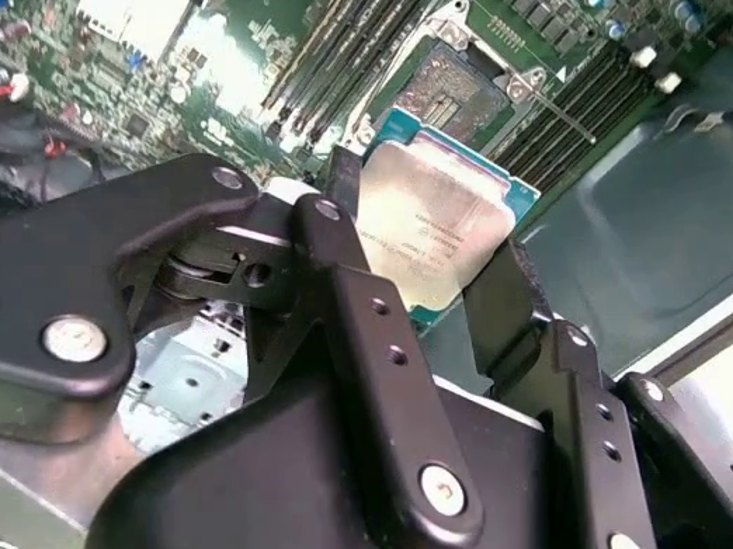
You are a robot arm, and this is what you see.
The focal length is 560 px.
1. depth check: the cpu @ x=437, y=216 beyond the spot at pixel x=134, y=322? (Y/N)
Y
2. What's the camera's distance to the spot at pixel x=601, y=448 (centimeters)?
The depth is 8.4cm.
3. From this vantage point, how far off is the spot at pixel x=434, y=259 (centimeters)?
Looks like 15.2cm.
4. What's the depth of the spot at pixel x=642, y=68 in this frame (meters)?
Roughly 0.271m.
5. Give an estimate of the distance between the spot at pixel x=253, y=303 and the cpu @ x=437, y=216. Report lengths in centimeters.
My estimate is 5.9cm.
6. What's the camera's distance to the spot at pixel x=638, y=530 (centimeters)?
It's 7.2cm away.
